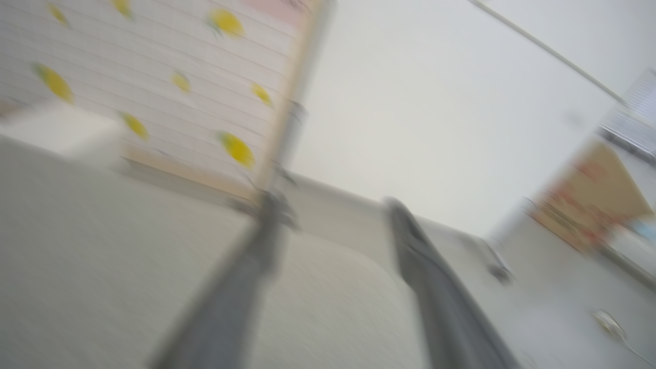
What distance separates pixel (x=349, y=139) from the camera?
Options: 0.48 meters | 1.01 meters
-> 1.01 meters
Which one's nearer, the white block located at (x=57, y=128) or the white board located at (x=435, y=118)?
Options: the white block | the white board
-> the white block
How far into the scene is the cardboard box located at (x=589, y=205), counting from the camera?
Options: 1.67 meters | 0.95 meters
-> 1.67 meters
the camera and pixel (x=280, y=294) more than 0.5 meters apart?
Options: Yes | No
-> No
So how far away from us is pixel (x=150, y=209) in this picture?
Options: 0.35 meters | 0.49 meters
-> 0.35 meters
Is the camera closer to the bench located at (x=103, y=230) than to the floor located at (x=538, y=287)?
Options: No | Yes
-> Yes
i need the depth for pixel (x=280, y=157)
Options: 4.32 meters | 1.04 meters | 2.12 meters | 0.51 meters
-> 1.04 meters
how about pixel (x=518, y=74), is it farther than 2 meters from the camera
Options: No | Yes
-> No
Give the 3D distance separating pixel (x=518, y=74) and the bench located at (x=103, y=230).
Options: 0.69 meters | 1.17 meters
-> 1.17 meters
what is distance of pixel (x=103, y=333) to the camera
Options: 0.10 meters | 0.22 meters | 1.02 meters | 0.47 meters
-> 0.22 meters
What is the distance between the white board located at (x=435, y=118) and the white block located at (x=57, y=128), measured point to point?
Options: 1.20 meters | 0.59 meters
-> 1.20 meters
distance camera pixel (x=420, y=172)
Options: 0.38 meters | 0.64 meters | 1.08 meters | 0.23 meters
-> 1.08 meters
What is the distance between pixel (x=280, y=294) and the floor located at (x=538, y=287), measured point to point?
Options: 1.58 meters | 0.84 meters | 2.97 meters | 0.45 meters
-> 1.58 meters
